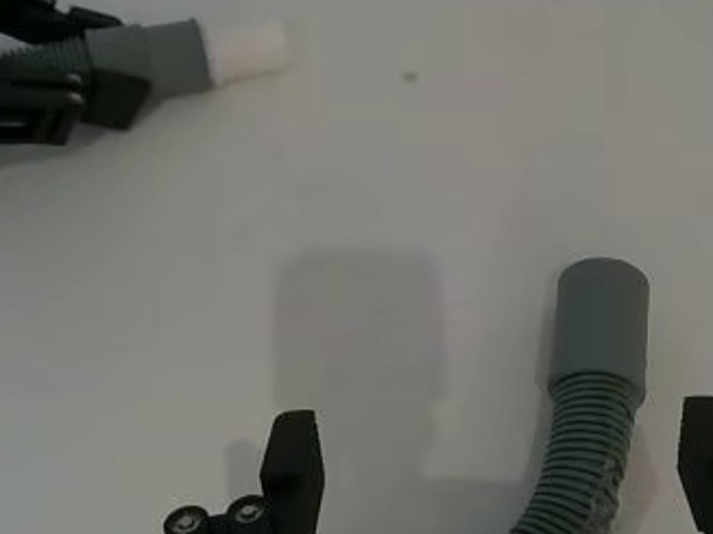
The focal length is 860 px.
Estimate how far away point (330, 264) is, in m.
0.26
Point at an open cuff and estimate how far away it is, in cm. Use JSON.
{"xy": [600, 306], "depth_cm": 24.2}
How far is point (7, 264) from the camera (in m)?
0.25
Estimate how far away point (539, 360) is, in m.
0.25
